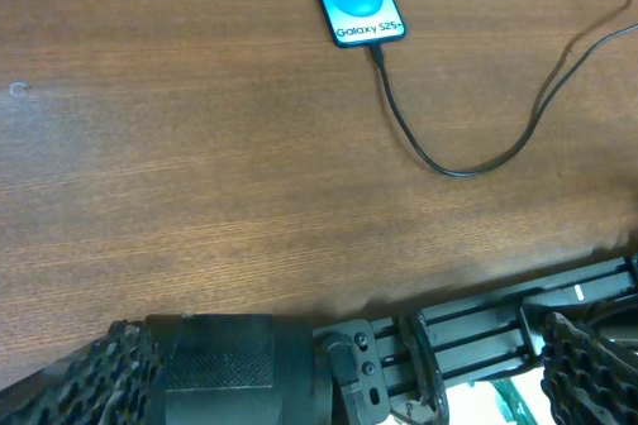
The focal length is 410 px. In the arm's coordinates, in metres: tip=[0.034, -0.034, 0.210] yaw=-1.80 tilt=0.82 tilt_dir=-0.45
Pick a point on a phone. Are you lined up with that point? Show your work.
Phone: at (362, 15)
Going straight down, the gripper lands at: (282, 341)
Offset right in the image: about 0.059 m
Offset up in the image: about 0.303 m
Image right, in the arm's axes = (cos(yaw), sin(yaw)) = (cos(-1.80), sin(-1.80)) = (-0.227, -0.974)
Image up, in the arm's axes = (-sin(yaw), cos(yaw)) = (0.974, -0.227)
Move = offset right * image right + offset up * image up = 0.059 * (-0.227, -0.974) + 0.303 * (0.974, -0.227) = (0.282, -0.126) m
Target = tip + move = (0.034, -0.034) + (0.282, -0.126) = (0.316, -0.160) m
Length of the move = sqrt(0.282^2 + (-0.126)^2) = 0.309 m
Lined up (within 0.02 m)? 0.309 >= 0.02, so no
